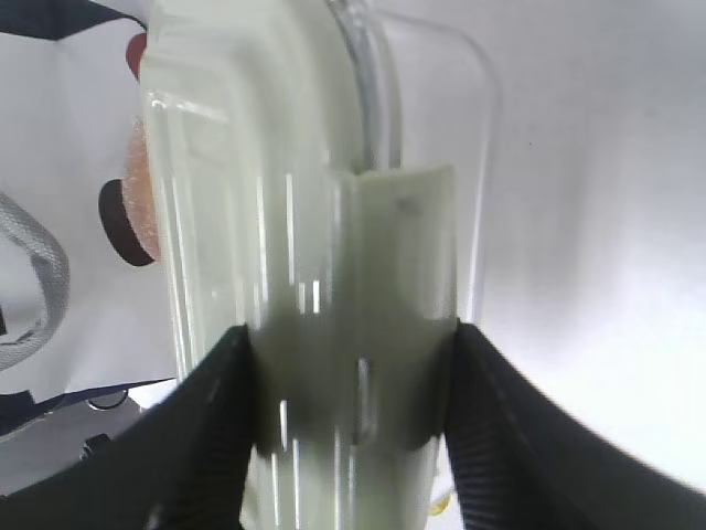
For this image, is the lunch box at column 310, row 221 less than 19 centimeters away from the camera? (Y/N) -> Y
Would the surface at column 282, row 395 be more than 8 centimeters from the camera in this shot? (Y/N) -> Y
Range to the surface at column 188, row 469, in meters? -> I'd say 0.068 meters.
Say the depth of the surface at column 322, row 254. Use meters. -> I'd say 0.087 meters.
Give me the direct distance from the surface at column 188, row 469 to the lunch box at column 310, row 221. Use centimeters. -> Looks like 4.0 centimeters.
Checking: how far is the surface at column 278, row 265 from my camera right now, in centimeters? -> Maybe 9.5 centimeters.
